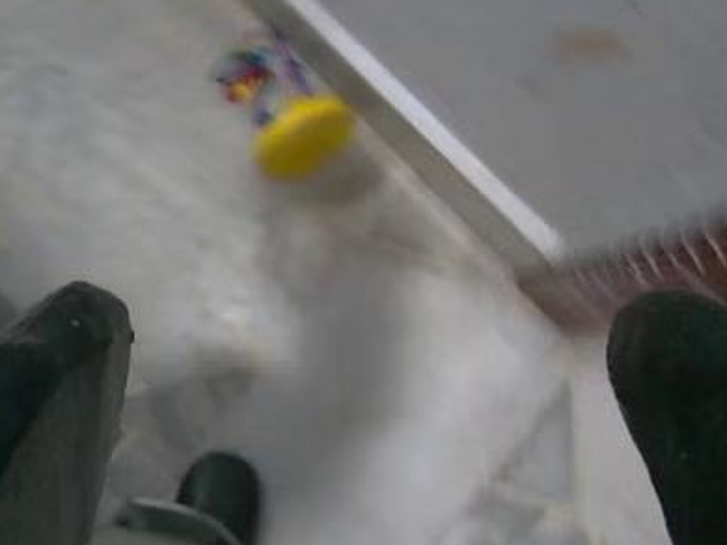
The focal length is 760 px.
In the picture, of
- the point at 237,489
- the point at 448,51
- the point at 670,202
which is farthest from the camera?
the point at 237,489

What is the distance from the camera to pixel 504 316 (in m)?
0.655

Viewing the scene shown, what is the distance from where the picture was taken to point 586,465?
2.138ft

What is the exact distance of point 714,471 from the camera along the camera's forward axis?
0.265 feet

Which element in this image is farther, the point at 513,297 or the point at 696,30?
the point at 513,297

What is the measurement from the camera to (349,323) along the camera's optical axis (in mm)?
647

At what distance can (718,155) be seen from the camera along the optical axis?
32.0 cm

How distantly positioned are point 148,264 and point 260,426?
0.552 feet

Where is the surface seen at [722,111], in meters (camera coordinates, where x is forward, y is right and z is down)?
(0.304, 0.138, -0.062)

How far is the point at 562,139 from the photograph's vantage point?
1.373 ft

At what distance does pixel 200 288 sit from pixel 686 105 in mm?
430

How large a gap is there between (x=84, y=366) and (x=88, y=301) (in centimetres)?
1.4

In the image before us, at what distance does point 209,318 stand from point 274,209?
0.108m

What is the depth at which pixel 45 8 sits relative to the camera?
65.2cm

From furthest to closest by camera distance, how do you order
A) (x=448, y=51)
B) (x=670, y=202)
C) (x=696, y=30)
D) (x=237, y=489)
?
(x=237, y=489) → (x=448, y=51) → (x=670, y=202) → (x=696, y=30)

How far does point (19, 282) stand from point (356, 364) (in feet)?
0.979

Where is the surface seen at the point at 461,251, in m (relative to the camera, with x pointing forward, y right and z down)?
(0.653, 0.081, -0.019)

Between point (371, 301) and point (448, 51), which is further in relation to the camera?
point (371, 301)

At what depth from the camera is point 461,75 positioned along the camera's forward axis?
0.472 m

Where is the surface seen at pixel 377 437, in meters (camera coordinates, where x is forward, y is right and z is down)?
(0.640, 0.010, 0.138)

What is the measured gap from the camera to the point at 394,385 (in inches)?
25.40

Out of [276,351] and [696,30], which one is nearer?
[696,30]

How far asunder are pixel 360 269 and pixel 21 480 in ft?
1.936
